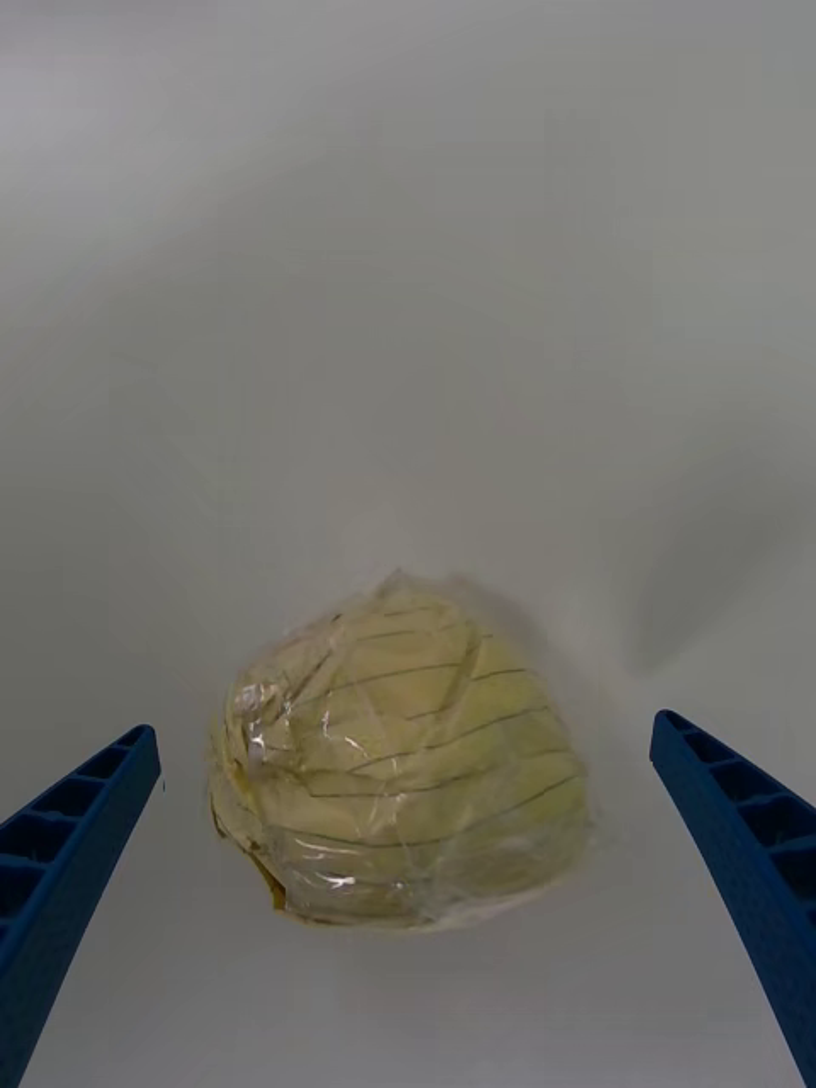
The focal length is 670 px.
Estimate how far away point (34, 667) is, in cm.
17.7
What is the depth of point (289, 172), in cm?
17.6
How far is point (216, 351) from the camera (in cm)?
17.6
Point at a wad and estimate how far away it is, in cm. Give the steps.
Pixel: (400, 764)
Edges: (306, 627), (466, 910)
Apparent size = √((466 − 306)² + (910 − 627)²) = 325 px
Real size ≈ 5.4 cm
Distance = focal length × real size ÷ apparent size = 670 × 5.4 ÷ 325 = 11.1 cm
